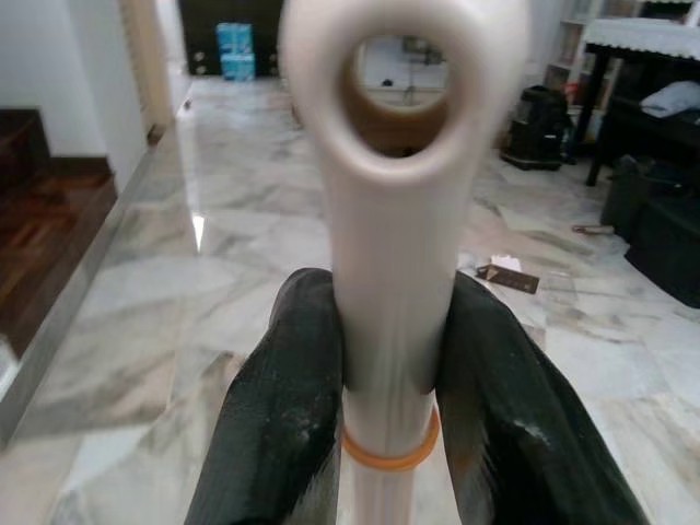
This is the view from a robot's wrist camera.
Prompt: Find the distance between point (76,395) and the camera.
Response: 992 mm

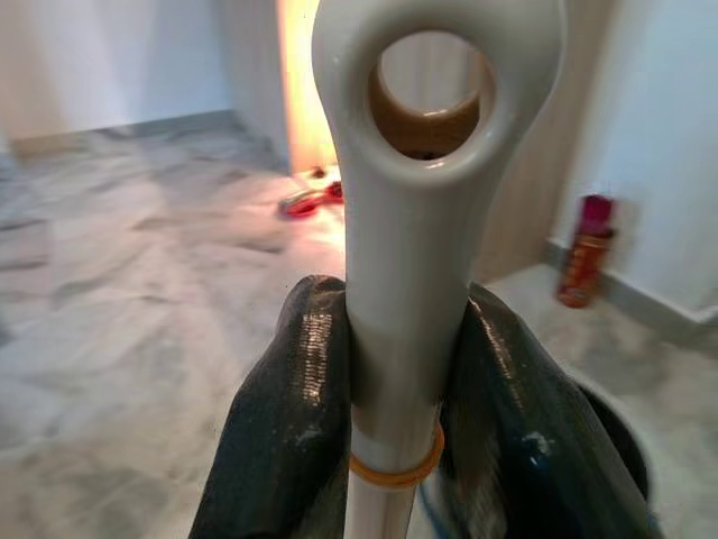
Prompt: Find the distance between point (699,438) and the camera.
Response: 927 mm

